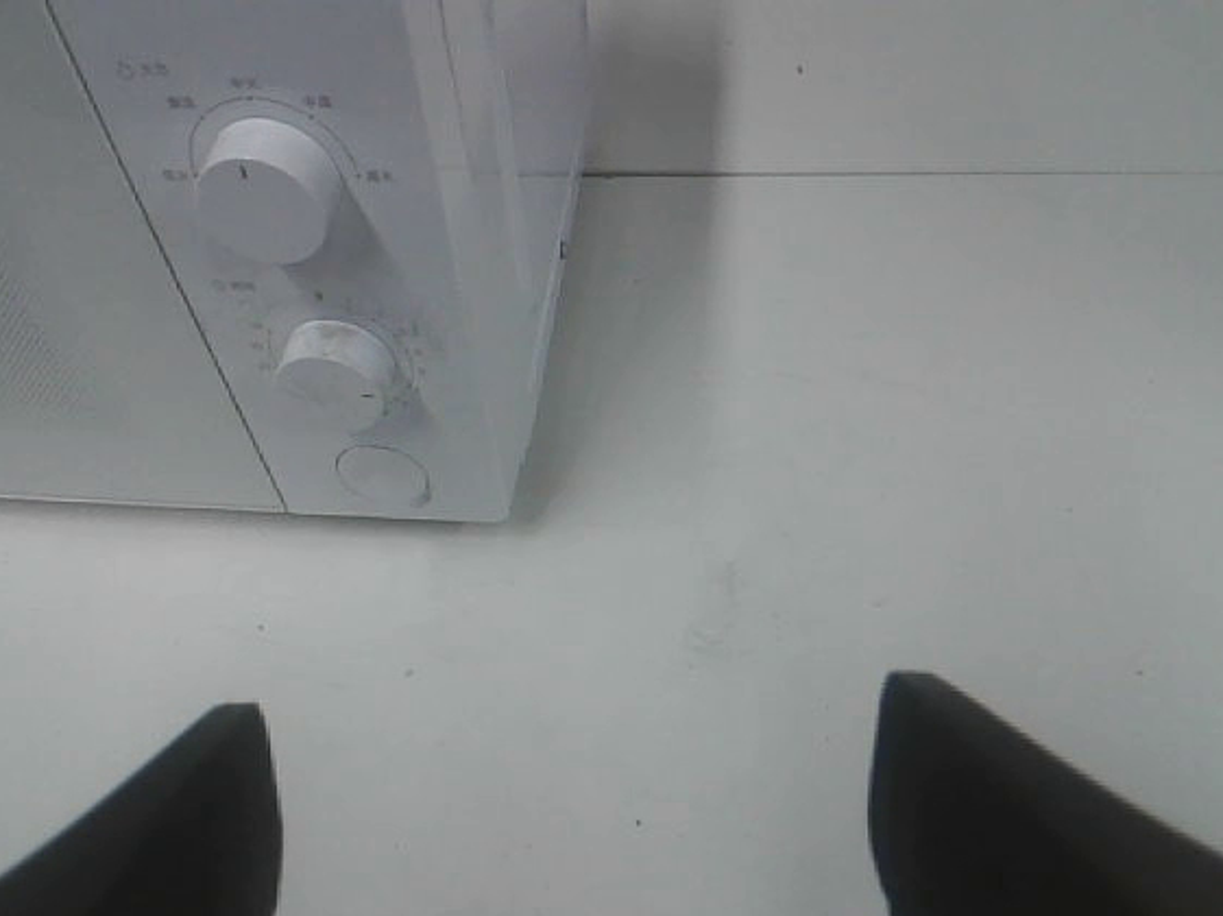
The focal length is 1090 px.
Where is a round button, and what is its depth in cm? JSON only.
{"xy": [271, 186], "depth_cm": 29.8}
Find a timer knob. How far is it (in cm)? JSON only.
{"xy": [338, 365], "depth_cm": 35.1}
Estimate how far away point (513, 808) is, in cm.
38.0
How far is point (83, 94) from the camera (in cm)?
30.4
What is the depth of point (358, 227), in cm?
32.6
